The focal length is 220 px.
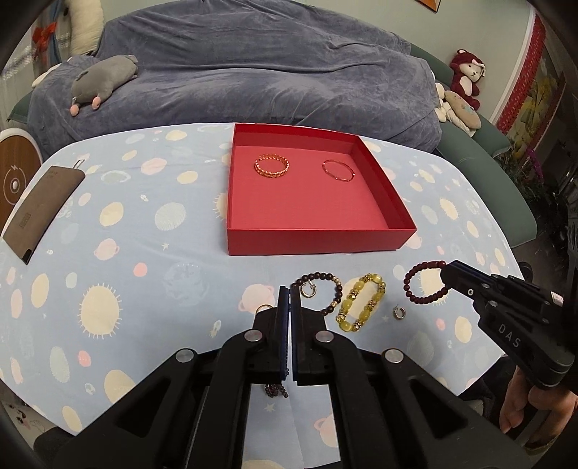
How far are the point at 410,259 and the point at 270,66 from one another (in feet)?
3.793

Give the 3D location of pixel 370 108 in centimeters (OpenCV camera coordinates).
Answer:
(38.1, -59.2, 87.3)

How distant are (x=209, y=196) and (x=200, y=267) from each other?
11.3 cm

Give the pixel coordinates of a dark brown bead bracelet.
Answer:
[322,294]

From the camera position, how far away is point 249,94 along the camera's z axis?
0.737 meters

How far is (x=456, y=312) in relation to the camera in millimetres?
256

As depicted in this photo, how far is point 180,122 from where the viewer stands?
0.715 metres

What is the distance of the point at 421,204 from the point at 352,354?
1.365ft

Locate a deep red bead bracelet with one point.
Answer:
(425, 285)

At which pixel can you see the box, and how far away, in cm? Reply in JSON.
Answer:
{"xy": [318, 240], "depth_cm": 24.7}

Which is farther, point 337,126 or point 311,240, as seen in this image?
point 337,126

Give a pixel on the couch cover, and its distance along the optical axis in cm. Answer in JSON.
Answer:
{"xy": [271, 72], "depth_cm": 88.2}

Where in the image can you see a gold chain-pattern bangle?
(272,165)

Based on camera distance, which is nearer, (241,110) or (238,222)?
(238,222)

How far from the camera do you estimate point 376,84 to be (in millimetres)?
969

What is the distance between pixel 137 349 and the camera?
0.165m

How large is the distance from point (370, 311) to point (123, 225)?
13.43 inches

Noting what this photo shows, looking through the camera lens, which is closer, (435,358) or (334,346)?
(334,346)

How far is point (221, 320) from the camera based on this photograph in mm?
207

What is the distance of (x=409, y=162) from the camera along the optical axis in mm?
490

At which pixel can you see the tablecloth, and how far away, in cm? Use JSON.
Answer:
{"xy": [145, 224], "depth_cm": 25.2}

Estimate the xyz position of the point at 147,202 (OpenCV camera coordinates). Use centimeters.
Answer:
(-20.6, -4.6, 27.3)

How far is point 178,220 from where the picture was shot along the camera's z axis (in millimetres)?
266
